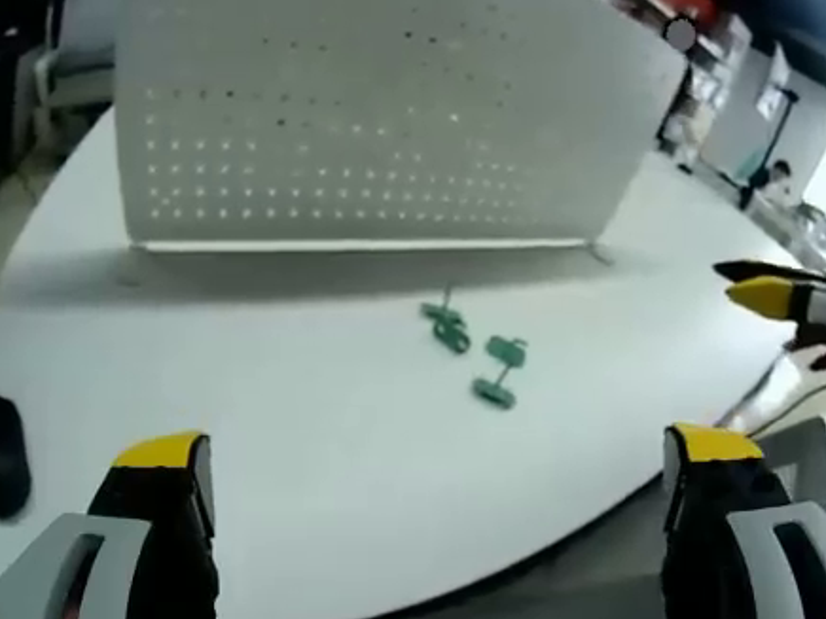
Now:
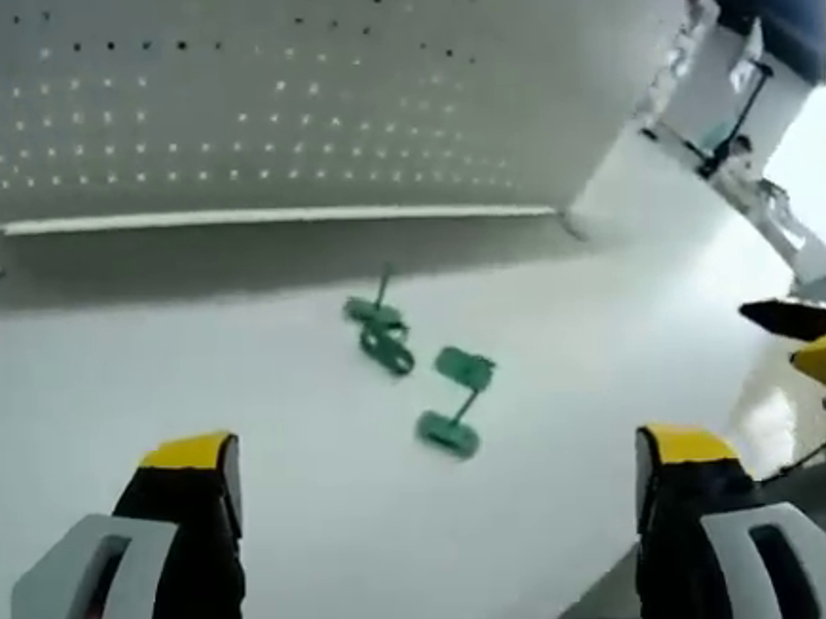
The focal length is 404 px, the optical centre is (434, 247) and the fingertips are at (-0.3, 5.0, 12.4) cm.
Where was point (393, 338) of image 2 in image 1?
[457, 329]
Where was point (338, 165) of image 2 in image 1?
[404, 205]
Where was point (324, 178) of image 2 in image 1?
[389, 218]
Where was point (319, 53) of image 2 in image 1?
[384, 116]
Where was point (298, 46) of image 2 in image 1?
[371, 115]
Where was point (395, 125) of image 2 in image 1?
[449, 174]
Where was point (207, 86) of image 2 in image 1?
[300, 143]
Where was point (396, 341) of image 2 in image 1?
[459, 330]
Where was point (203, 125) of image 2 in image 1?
[299, 174]
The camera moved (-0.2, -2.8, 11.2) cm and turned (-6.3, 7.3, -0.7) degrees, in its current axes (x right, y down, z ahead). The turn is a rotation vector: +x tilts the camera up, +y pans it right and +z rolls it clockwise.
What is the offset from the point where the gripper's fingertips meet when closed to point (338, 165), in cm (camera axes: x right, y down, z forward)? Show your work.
In image 1: (404, 205)
Lens distortion: too large to triangulate
Depth ≈ 33.9 cm
Right of the camera ≈ -8.4 cm
Down from the camera ≈ -7.1 cm
Offset = (right, down, depth) − fingertips = (-8.4, -7.1, 33.9) − (-0.3, 5.0, 12.4) = (-8.1, -12.1, 21.5) cm
Between the fingers? no
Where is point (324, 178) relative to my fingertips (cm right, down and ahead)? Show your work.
In image 1: (389, 218)
Lens distortion: too large to triangulate
Depth ≈ 34.1 cm
Right of the camera ≈ -9.6 cm
Down from the camera ≈ -6.0 cm
Offset = (right, down, depth) − fingertips = (-9.6, -6.0, 34.1) − (-0.3, 5.0, 12.4) = (-9.3, -11.0, 21.7) cm
Between the fingers? no
